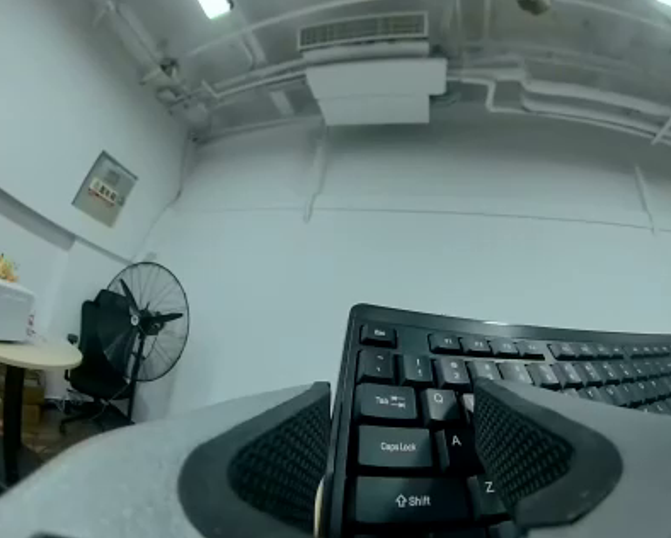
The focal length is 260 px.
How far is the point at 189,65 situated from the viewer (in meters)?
1.93

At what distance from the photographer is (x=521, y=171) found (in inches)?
58.21

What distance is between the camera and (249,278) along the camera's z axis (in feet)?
6.31

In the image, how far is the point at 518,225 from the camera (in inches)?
53.90

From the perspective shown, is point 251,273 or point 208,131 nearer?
point 251,273

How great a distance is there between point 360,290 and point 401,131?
1416mm

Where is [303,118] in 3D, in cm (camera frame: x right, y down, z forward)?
(-33.6, -138.1, 220.3)

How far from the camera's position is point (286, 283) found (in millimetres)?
1796

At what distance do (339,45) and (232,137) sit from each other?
1.69 metres

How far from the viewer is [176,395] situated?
182.9 cm

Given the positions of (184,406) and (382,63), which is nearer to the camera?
(382,63)

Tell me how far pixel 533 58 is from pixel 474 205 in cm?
118.7

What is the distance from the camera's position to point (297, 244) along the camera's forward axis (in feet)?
6.17

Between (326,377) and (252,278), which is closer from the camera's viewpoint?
(326,377)

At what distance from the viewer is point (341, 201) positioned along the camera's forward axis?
188.3 centimetres

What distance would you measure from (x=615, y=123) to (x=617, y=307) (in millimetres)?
1287

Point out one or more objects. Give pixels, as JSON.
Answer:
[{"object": "wall notice", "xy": [108, 181]}]

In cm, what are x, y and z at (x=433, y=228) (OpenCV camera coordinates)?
(62.7, -26.0, 156.5)
